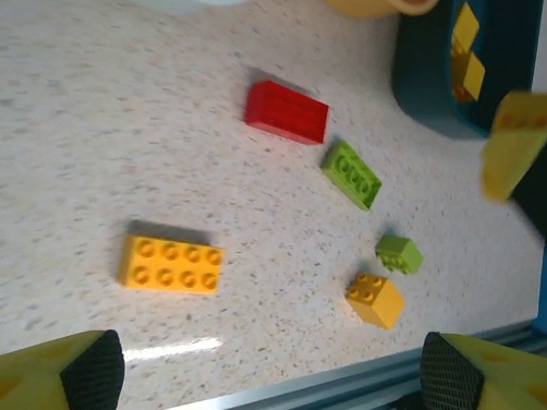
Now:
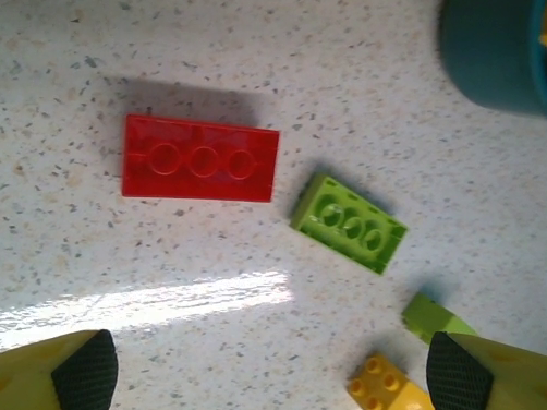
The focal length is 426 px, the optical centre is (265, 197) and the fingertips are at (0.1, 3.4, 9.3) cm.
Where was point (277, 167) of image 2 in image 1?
[326, 125]
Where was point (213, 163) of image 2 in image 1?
[295, 115]
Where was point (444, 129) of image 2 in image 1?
[395, 132]
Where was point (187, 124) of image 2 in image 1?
[286, 91]
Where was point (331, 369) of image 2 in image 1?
[337, 278]
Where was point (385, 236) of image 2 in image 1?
[370, 186]
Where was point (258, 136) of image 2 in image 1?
[318, 106]
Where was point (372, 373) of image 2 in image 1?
[362, 281]
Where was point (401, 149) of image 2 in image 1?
[375, 139]
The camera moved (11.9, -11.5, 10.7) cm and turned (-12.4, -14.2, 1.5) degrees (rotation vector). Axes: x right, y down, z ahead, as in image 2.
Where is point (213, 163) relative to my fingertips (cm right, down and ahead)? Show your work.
Same point in image 1: (295, 115)
Lens distortion: small
With the camera's turn undone = (295, 115) rotated by (12.4, 14.2, -1.5) degrees = (408, 4)
Shift in x = 408 − 213 = 195 px
Pixels from centre = 408 − 265 = 143 px
Depth = (focal length × move right − pixels from centre × move ahead) ÷ shift = (426 × 11.9 − 143 × 10.7) ÷ 195 = (5069.4 − 1530.1) ÷ 195 = 3539.3 ÷ 195 = 18.2 cm
Right of the camera = (x − centre x) × depth ÷ focal length = (213 − 265) × 18.2 ÷ 426 = -2.2 cm
Down from the camera = (y − centre y) × depth ÷ focal length = (163 − 197) × 18.2 ÷ 426 = -1.5 cm
From the fingertips = (right, down, depth) − fingertips = (-2.2, -1.5, 18.2) − (0.1, 3.4, 9.3) = (-2.3, -4.9, 8.9) cm
Is that point where the fingertips would close? no
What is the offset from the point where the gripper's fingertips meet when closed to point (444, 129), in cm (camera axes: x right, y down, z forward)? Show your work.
Same point in image 1: (395, 132)
Lens distortion: small
With the camera's turn undone = (395, 132) rotated by (12.4, 14.2, -1.5) degrees = (533, 12)
Shift in y = 12 − 129 = -117 px
Pixels from centre = 12 − 197 = -185 px
Depth = (focal length × move down − pixels from centre × move ahead) ÷ shift = (426 × (-11.5) − (-185) × 10.7) ÷ (-117) = (-4899 − (-1979.5)) ÷ (-117) = -2919.5 ÷ (-117) = 25.0 cm
Right of the camera = (x − centre x) × depth ÷ focal length = (444 − 265) × 25.0 ÷ 426 = 10.5 cm
Down from the camera = (y − centre y) × depth ÷ focal length = (129 − 197) × 25.0 ÷ 426 = -4.0 cm
From the fingertips = (right, down, depth) − fingertips = (10.5, -4.0, 25.0) − (0.1, 3.4, 9.3) = (10.4, -7.4, 15.7) cm
Is that point where the fingertips would close? no
